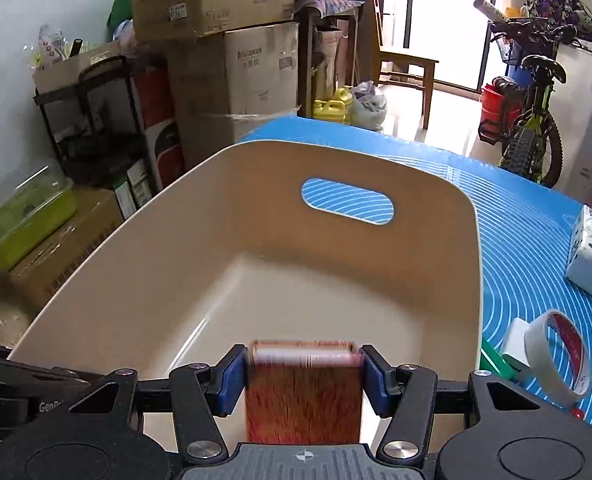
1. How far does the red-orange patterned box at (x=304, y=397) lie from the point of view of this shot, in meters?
around 0.111 m
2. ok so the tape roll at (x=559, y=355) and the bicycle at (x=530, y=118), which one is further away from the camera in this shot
the bicycle
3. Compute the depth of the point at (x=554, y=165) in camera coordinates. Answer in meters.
around 1.079 m
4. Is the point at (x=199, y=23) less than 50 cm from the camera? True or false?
false
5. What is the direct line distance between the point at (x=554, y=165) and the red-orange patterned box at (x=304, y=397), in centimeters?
around 150.7 cm
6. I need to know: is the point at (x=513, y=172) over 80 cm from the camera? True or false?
false
